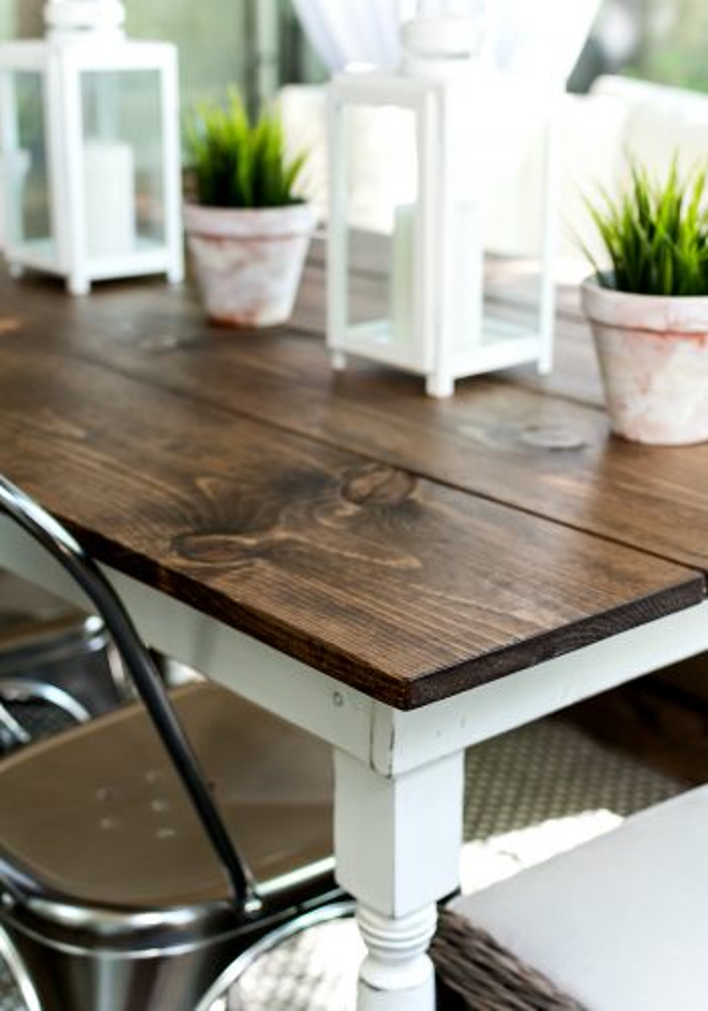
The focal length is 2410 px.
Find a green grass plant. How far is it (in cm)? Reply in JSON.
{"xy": [239, 156], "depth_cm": 217.5}
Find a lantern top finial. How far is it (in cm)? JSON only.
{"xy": [439, 43], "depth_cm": 190.7}
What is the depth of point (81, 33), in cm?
233.0
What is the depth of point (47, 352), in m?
2.15
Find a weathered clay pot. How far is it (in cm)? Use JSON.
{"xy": [249, 259], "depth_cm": 218.4}
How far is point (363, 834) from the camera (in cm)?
159.9
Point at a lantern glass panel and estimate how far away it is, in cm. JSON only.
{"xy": [385, 221], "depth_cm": 213.8}
